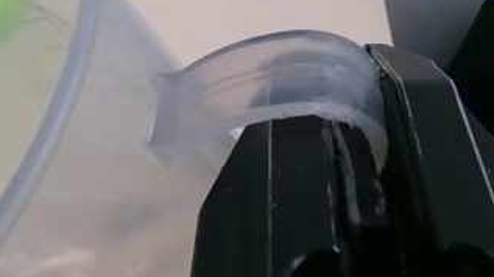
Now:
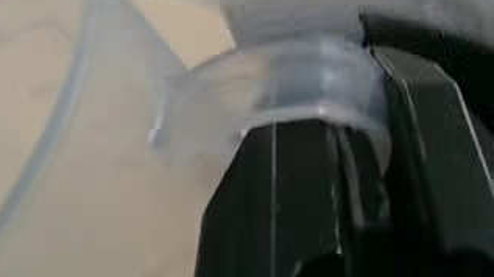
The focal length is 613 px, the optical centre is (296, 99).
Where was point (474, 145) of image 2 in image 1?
on the gripper
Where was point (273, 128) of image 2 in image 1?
on the gripper
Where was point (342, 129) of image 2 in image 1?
on the gripper
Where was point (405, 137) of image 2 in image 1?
on the gripper
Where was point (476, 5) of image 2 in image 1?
out of view
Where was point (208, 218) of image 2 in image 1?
on the gripper
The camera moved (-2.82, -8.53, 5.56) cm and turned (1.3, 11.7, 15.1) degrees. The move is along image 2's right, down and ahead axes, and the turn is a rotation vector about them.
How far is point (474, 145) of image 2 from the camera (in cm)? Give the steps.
Match in image 1: it moves with the camera, so can't triangulate
Depth by eye ~ 6.9 cm
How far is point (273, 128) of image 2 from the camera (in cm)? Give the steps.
Match in image 1: it moves with the camera, so can't triangulate
Depth by eye ~ 7.1 cm
